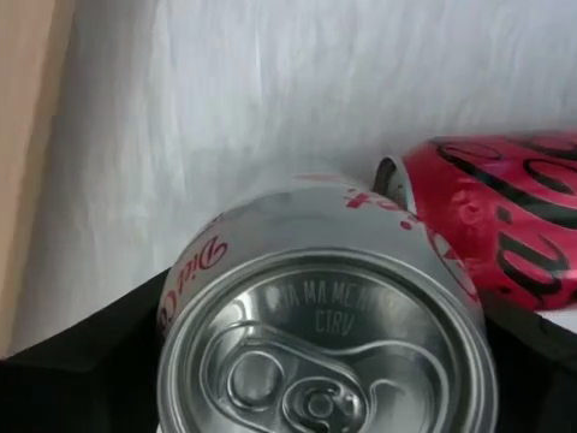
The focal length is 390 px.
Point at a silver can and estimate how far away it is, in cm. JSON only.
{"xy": [322, 326], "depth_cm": 6.4}
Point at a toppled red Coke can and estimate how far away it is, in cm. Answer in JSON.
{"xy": [521, 196], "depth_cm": 11.5}
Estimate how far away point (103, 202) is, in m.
0.191
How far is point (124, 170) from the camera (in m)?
0.187
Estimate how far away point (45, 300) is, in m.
0.206
